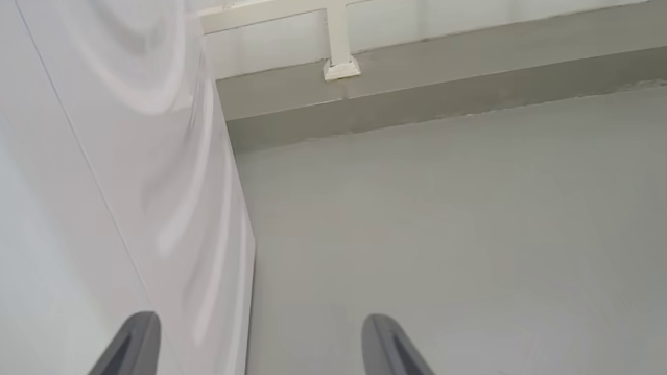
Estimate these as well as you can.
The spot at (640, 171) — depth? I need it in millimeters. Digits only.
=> 850
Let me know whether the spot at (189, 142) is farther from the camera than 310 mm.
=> Yes.
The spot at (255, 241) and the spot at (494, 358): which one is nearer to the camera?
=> spot at (494, 358)
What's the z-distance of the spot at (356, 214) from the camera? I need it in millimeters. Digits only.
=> 850
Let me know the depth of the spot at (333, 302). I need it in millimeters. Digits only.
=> 675
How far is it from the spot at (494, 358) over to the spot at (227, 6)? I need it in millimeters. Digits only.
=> 917
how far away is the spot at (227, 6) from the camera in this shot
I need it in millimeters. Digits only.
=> 1164
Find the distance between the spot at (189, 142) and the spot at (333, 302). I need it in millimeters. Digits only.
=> 304
